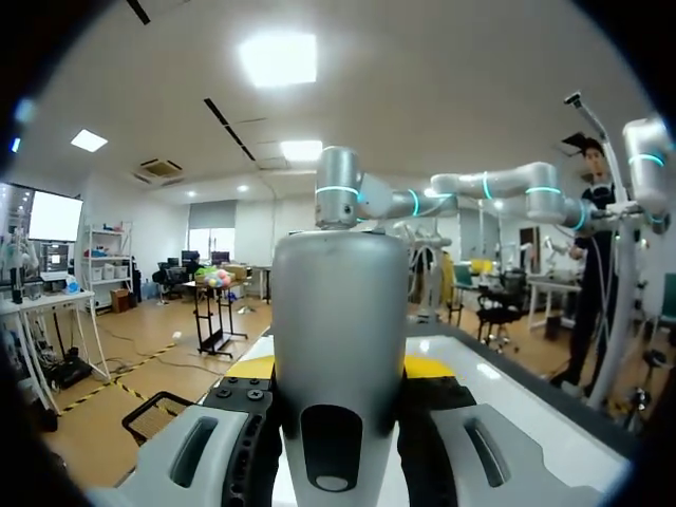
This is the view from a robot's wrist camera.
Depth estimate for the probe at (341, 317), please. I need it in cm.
6.7 cm

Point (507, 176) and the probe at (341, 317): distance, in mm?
729 mm

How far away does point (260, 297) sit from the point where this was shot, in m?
4.831 m

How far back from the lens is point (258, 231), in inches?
187.7 in

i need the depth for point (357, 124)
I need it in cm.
240.0 cm

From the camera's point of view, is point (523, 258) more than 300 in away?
No

